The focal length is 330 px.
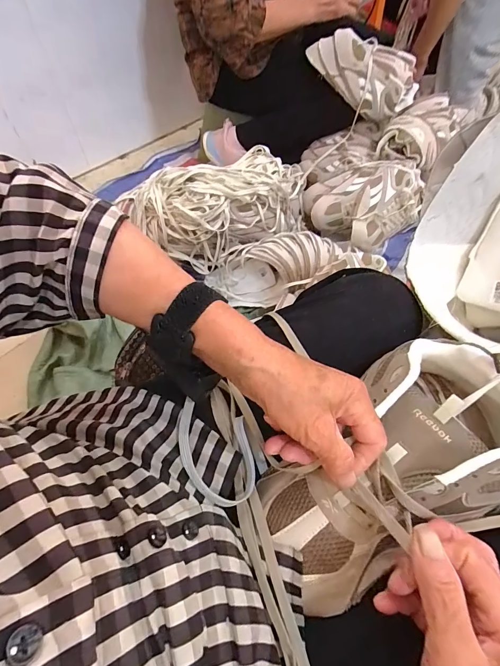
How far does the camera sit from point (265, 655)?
204 mm

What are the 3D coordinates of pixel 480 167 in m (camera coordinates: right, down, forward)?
(0.216, -0.155, 0.313)

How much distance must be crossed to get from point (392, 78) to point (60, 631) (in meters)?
1.075

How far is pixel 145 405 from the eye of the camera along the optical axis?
1.027ft

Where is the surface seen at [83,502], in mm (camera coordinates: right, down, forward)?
(-98, 100, 197)

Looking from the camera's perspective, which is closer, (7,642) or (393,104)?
(7,642)

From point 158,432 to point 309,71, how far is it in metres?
1.130

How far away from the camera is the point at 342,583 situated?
24.7 centimetres

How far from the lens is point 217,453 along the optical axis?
26.9cm

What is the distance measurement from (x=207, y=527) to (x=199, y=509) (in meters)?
0.013

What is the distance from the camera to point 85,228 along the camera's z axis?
0.223 meters

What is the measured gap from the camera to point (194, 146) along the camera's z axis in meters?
1.409

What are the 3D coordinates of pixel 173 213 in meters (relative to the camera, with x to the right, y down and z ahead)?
(-0.169, -0.265, 0.738)

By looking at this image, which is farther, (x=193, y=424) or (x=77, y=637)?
(x=193, y=424)

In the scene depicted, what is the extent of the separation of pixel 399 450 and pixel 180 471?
6.76 inches

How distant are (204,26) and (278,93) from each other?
11.99 inches

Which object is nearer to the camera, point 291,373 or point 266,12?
point 291,373

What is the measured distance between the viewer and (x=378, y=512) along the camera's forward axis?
22.5 centimetres

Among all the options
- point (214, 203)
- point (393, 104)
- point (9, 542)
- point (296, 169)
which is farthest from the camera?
point (296, 169)

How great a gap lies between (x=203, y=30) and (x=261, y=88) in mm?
236

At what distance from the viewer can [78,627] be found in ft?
0.432

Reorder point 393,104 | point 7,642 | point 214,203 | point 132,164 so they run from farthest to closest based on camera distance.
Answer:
point 132,164 → point 393,104 → point 214,203 → point 7,642

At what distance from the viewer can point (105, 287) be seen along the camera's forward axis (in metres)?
0.232
